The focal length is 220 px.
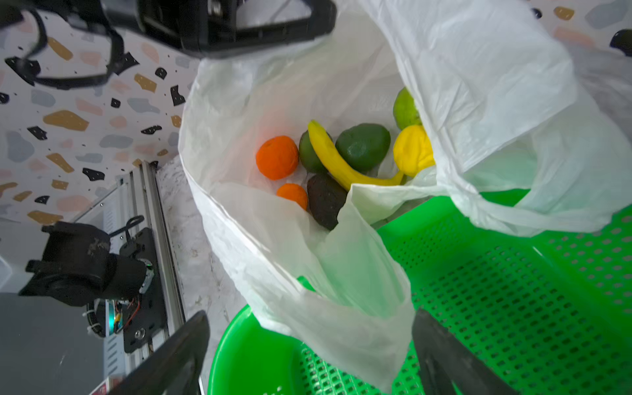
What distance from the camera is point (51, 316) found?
1.386ft

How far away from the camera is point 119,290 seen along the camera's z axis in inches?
13.36

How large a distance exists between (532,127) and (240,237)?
0.619 ft

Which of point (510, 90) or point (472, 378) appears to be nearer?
point (472, 378)

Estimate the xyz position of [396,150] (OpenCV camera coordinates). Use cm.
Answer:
(11.2, -5.5, 28.9)

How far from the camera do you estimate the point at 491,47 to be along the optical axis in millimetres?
125

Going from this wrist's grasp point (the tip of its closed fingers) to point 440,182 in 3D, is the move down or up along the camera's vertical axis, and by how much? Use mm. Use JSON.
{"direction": "up", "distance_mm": 59}

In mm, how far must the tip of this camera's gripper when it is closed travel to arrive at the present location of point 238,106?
145

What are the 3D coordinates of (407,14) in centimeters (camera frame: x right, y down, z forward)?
(5.5, -9.7, 12.6)

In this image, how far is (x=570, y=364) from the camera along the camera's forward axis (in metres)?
0.189

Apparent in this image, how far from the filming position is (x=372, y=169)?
1.036ft

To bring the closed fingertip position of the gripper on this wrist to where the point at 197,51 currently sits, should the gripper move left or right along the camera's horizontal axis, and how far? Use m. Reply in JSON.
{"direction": "left", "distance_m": 0.062}

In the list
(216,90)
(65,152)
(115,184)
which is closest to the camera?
(216,90)

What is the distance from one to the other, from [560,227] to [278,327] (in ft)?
0.653

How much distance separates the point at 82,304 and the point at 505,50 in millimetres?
513

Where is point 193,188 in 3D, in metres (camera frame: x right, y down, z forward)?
(-0.085, -0.004, 0.158)

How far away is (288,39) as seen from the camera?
13.6cm

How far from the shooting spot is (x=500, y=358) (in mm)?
206

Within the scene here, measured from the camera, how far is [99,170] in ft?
1.743

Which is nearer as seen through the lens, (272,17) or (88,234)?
(272,17)

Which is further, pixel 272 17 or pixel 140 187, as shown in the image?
pixel 140 187

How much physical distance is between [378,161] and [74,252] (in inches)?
16.31

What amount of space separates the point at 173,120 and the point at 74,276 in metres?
0.386

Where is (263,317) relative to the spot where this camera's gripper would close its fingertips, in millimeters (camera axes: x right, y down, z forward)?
(-33, 33, 65)

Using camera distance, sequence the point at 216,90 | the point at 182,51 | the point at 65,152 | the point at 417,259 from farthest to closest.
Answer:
the point at 65,152
the point at 417,259
the point at 216,90
the point at 182,51

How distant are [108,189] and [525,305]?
81.6 cm

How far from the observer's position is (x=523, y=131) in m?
0.132
